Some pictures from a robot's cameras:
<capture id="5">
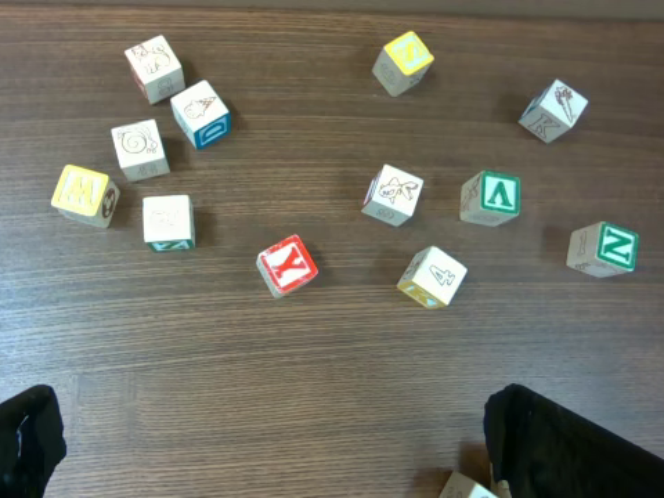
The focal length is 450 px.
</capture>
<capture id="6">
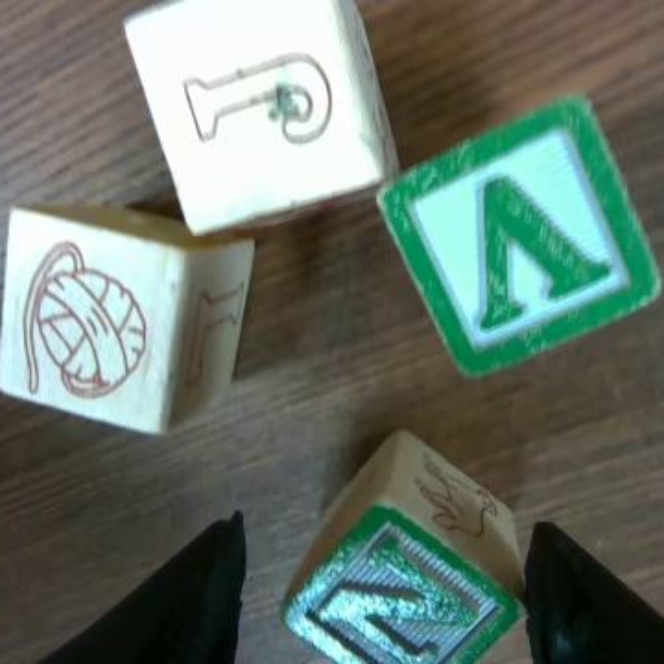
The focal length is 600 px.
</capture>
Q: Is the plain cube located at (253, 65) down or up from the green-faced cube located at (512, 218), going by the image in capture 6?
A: up
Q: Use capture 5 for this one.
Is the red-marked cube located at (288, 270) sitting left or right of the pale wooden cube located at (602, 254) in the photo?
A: left
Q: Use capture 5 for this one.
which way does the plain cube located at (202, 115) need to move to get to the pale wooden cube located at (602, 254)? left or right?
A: right
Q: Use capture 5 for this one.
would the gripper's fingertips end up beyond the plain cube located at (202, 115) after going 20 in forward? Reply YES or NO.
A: YES
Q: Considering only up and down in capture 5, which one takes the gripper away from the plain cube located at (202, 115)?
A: down
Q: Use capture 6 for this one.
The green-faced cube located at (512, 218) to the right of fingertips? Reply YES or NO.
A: YES
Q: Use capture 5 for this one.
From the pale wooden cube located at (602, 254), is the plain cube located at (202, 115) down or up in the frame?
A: up
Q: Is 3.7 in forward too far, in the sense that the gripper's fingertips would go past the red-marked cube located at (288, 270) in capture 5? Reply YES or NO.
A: NO
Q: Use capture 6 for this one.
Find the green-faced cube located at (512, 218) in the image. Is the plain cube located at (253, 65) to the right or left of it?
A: left
